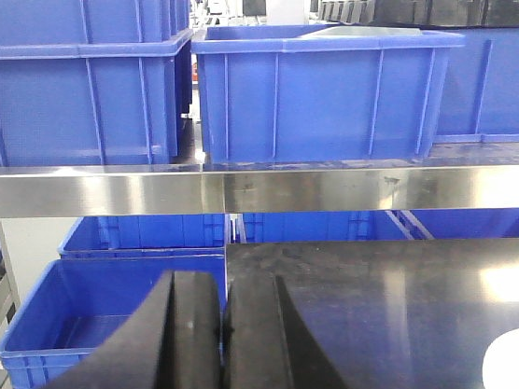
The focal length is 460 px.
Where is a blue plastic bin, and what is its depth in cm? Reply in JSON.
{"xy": [286, 98], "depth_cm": 62.2}
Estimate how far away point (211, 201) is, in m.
0.607
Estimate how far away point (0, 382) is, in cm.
146.6
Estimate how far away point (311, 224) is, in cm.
129.0
